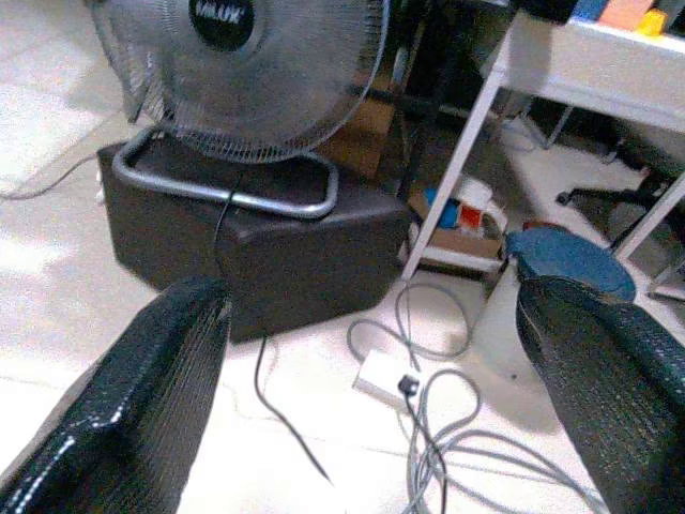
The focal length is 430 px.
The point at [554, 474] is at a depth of 87.4 centimeters.
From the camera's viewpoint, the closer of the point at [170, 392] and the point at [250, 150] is the point at [170, 392].
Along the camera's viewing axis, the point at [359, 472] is 80.6 centimeters out.
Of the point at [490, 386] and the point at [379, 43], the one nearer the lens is the point at [379, 43].
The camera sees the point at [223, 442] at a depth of 79.7 centimeters.
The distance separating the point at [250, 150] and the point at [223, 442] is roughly 53.6 centimeters.
